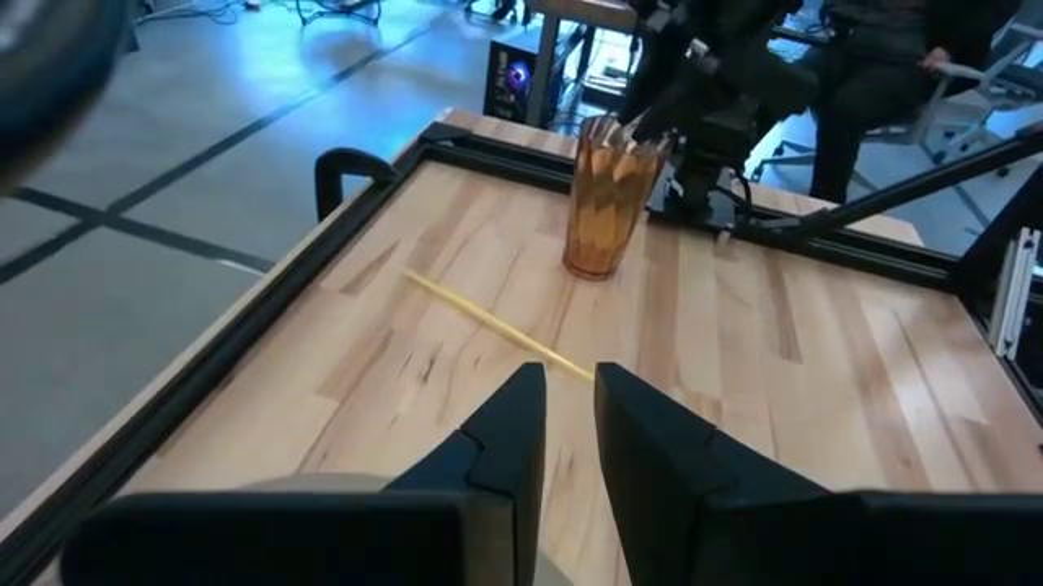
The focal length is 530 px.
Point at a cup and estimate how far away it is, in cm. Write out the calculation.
Location: (616, 163)
Edges: (572, 187), (640, 215)
Size in the image = sqrt((640 - 572)**2 + (215 - 187)**2) = 74 px
Real size ~ 7.3 cm
Depth = focal length * real size / size in the image = 530 * 7.3 / 74 = 52.3 cm
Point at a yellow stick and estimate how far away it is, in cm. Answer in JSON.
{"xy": [450, 298], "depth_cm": 52.3}
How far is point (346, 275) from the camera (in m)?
0.53
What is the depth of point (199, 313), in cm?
155.9
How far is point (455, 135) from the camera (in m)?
0.76
